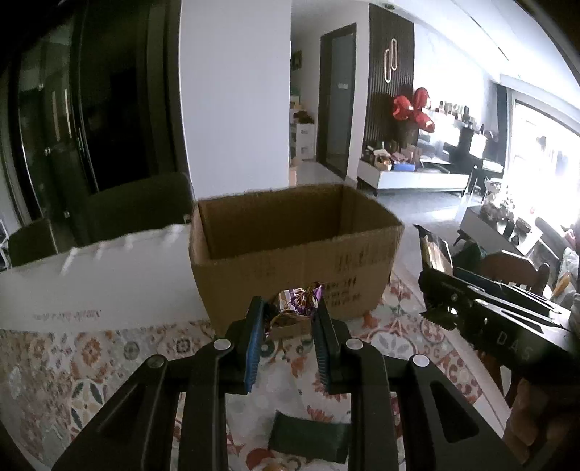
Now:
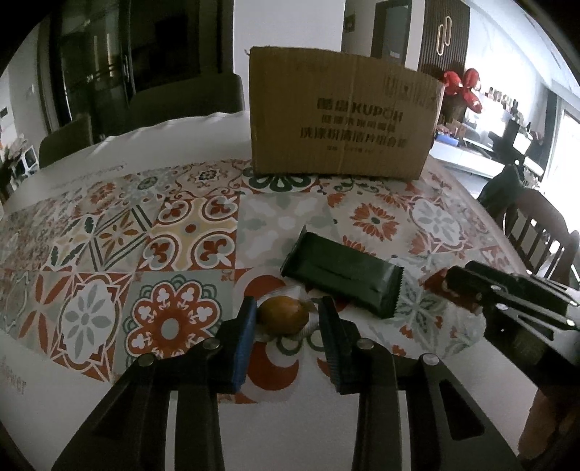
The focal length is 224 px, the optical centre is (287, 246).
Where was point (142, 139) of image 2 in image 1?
[106, 262]
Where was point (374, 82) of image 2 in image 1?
[326, 265]
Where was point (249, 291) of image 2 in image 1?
[249, 462]
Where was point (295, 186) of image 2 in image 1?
[262, 357]
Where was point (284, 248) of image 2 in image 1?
[265, 426]
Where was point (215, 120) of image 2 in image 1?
[172, 240]
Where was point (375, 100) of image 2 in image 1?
[328, 279]
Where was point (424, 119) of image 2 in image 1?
[379, 270]
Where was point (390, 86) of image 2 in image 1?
[343, 262]
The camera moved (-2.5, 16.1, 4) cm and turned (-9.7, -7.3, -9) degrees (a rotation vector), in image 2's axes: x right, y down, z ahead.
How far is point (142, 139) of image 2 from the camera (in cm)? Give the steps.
Same point in image 1: (106, 262)
Lens distortion: too large to triangulate
Depth ≈ 38.7 cm
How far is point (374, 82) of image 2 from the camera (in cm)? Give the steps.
Same point in image 1: (326, 265)
Lens distortion: too large to triangulate
Depth ≈ 17.1 cm
